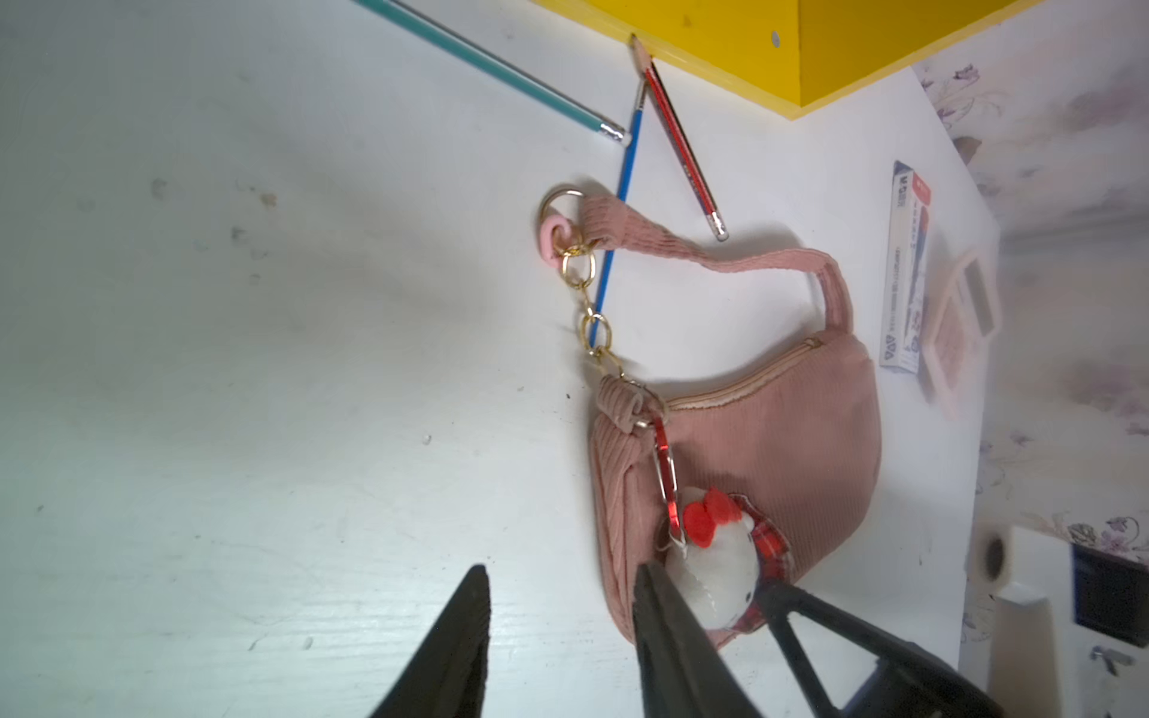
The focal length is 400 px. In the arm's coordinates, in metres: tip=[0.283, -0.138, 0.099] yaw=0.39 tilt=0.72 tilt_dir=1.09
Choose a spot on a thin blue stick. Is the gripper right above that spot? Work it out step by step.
Thin blue stick: pixel (636, 118)
Going straight down, the gripper lands at: (449, 477)
Gap right in the image ≈ 0.104 m
Gap up in the image ≈ 0.166 m
Image right, in the arm's axes = (cos(yaw), sin(yaw)) = (cos(0.39), sin(0.39)) = (0.925, 0.380)
Image up, in the arm's axes = (-sin(yaw), cos(yaw)) = (-0.380, 0.925)
Move = gap right * image right + gap up * image up = 0.104 * (0.925, 0.380) + 0.166 * (-0.380, 0.925) = (0.033, 0.193) m
Target = tip + move = (0.283, -0.138) + (0.033, 0.193) = (0.316, 0.055) m
Distance to move = sqrt(0.033^2 + 0.193^2) = 0.196 m
Lined up (within 0.02 m)? 0.196 >= 0.02, so no
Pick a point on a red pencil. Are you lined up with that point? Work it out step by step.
Red pencil: pixel (644, 61)
Going straight down, the gripper lands at: (449, 477)
Gap right in the image ≈ 0.105 m
Gap up in the image ≈ 0.193 m
Image right, in the arm's axes = (cos(yaw), sin(yaw)) = (cos(0.39), sin(0.39)) = (0.925, 0.380)
Image up, in the arm's axes = (-sin(yaw), cos(yaw)) = (-0.380, 0.925)
Move = gap right * image right + gap up * image up = 0.105 * (0.925, 0.380) + 0.193 * (-0.380, 0.925) = (0.024, 0.218) m
Target = tip + move = (0.283, -0.138) + (0.024, 0.218) = (0.307, 0.080) m
Distance to move = sqrt(0.024^2 + 0.218^2) = 0.219 m
Lined up (within 0.02 m)? 0.219 >= 0.02, so no
